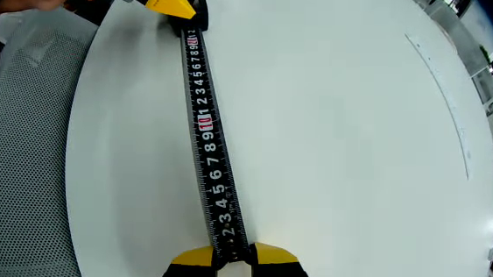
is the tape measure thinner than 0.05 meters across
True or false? True
